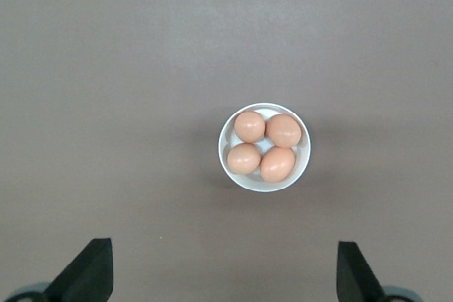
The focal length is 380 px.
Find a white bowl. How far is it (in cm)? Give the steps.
Pixel: (252, 182)
Edges: (219, 147), (310, 147)
Size in the image = 310 - 219 = 91 px
Real size ≈ 12.0 cm
Depth = focal length * real size / size in the image = 380 * 12.0 / 91 = 50.1 cm
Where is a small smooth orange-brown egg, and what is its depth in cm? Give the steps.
Pixel: (277, 162)
Edges: (277, 147), (277, 181)
Size in the image = 181 - 147 = 34 px
Real size ≈ 4.4 cm
Depth = focal length * real size / size in the image = 380 * 4.4 / 34 = 49.2 cm
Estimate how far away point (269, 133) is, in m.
0.50
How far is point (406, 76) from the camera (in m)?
0.53
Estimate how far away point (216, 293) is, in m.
0.57
